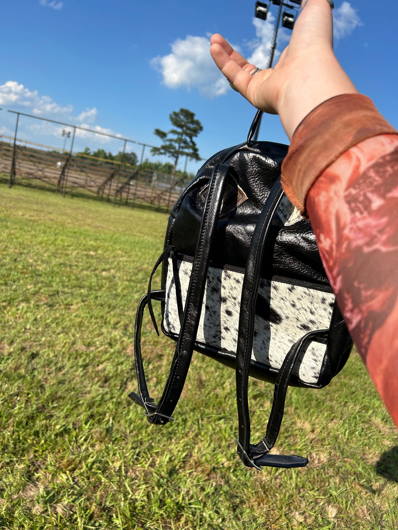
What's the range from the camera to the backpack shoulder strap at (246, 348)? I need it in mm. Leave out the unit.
562
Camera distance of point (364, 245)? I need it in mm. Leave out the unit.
304
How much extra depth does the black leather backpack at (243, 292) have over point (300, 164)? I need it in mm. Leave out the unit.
205
